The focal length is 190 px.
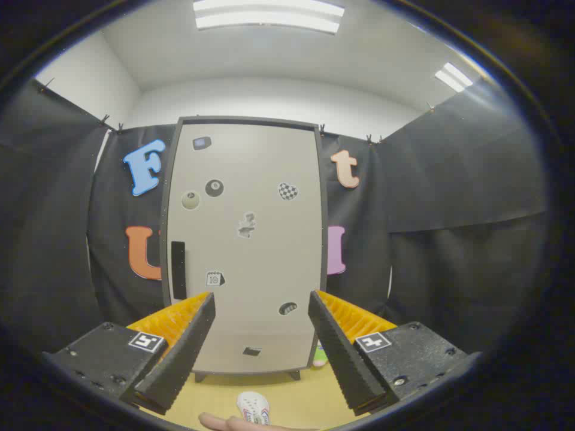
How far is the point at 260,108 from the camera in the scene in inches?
52.27

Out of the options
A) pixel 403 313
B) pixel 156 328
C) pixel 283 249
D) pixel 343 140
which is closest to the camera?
pixel 156 328

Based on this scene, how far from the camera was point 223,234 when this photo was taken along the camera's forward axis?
1.358 feet

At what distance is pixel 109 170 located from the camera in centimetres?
73.3

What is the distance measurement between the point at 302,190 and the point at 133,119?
1826 millimetres

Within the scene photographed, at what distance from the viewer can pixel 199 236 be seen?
0.399m

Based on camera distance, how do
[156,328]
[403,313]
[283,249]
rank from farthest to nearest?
[403,313] → [283,249] → [156,328]

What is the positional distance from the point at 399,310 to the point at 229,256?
43.14 inches

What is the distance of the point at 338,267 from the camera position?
104.0cm

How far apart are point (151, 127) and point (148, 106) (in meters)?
0.767

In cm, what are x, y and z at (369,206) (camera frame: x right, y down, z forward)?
(52.2, -6.3, 113.8)

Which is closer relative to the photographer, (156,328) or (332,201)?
(156,328)

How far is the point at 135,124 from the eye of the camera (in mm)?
1113

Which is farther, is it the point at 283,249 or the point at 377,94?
the point at 377,94

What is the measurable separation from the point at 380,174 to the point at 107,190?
5.515 feet

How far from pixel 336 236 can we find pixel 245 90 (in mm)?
1610

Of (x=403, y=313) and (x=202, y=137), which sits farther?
(x=403, y=313)

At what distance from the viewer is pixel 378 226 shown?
3.629ft

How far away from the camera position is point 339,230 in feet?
3.538

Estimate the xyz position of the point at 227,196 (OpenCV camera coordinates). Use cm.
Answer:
(-14.0, -5.3, 43.4)

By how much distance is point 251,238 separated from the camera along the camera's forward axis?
1.407ft

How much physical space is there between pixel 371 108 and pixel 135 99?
8.035 feet

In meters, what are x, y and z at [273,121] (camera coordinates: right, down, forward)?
(-0.031, -0.317, 0.503)
